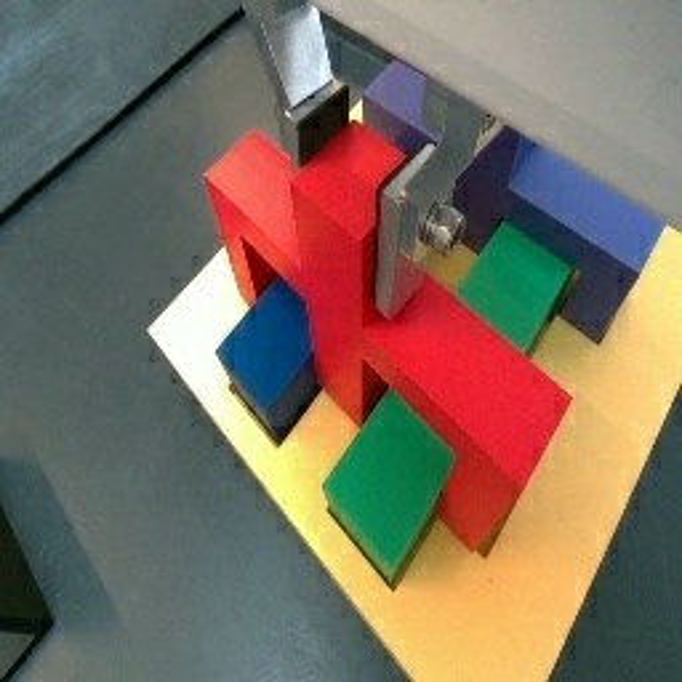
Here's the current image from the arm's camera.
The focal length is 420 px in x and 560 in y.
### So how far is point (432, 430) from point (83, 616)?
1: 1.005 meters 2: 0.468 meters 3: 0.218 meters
3

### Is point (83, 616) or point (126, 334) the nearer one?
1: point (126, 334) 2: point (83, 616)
2

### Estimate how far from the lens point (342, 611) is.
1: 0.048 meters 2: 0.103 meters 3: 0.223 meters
3

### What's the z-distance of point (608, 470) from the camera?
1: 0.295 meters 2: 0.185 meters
2

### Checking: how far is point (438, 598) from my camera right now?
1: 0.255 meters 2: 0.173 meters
2

